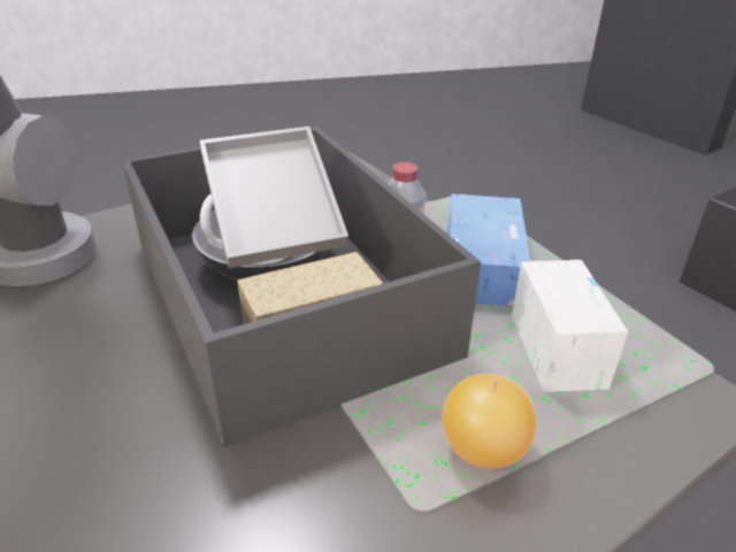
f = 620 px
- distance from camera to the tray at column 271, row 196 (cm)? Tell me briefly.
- About 68.8 centimeters from the camera.
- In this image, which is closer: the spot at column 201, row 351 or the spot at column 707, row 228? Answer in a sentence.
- That's the spot at column 201, row 351.
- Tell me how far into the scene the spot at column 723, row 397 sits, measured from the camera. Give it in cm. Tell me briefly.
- Estimated at 60.5 centimeters.
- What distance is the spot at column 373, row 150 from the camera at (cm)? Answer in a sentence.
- I'd estimate 275.0 centimeters.
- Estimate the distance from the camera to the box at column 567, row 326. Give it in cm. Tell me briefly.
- 57.1 centimeters.
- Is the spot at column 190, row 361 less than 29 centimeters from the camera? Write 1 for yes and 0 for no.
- 0
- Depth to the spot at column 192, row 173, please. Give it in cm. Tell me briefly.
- Estimated at 79.4 centimeters.
